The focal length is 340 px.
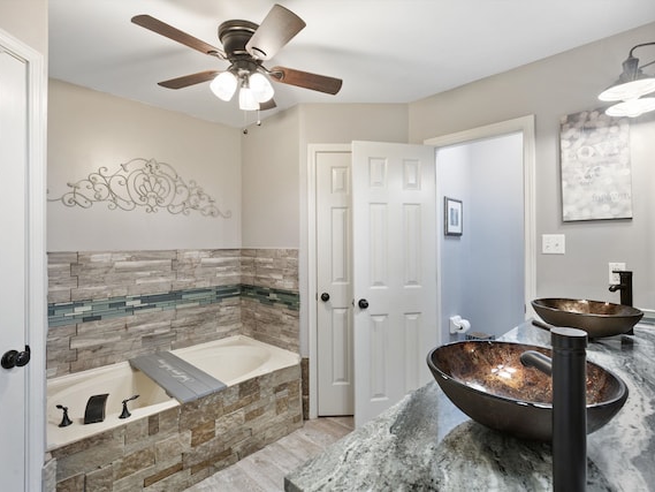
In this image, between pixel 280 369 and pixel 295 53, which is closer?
pixel 295 53

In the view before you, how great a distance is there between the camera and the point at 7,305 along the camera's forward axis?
1.34 m

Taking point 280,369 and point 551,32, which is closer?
point 551,32

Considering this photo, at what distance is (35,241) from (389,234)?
1.97 m

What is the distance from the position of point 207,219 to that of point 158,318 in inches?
36.9

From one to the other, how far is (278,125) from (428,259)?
67.0 inches

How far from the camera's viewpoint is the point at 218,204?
325 cm

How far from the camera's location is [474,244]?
3600mm

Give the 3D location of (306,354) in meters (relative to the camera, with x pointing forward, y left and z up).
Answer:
(2.74, 0.16, -0.87)

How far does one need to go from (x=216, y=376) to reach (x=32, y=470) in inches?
60.5

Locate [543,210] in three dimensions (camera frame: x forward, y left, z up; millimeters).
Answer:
(1990, -1302, 215)

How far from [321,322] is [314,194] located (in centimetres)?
103

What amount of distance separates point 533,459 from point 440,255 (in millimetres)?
2231

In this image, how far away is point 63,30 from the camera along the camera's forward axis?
1.85 metres

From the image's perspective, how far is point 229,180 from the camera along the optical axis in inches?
131

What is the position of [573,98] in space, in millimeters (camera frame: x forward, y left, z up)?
(1877, -1404, 839)

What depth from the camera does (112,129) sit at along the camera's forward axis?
8.62 ft

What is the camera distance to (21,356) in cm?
135

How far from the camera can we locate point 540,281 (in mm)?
2002

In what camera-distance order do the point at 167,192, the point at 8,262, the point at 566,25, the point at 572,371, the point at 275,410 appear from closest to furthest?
1. the point at 572,371
2. the point at 8,262
3. the point at 566,25
4. the point at 275,410
5. the point at 167,192

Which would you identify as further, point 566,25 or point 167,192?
point 167,192

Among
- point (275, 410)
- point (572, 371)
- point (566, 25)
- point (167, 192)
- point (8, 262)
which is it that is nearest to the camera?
point (572, 371)

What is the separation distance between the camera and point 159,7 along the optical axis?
1.66 metres
